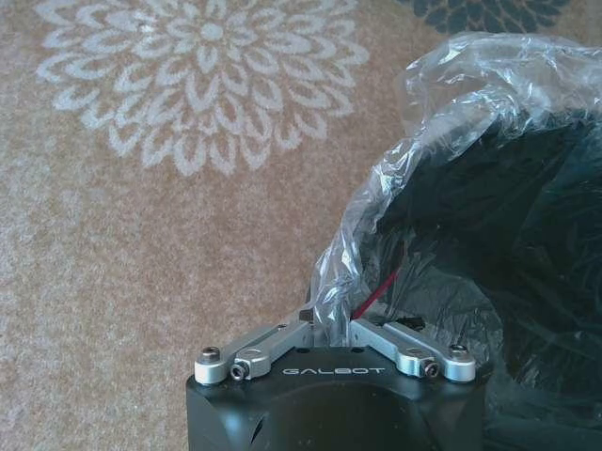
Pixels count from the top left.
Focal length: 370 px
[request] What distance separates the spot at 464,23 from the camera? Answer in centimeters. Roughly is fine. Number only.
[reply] 59
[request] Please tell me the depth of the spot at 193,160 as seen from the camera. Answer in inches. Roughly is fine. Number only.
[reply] 18
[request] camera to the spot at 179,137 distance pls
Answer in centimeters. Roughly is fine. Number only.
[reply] 47
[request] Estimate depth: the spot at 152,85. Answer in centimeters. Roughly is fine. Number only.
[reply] 48
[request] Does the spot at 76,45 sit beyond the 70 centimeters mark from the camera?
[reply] no
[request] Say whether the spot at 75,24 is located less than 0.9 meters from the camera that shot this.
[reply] yes
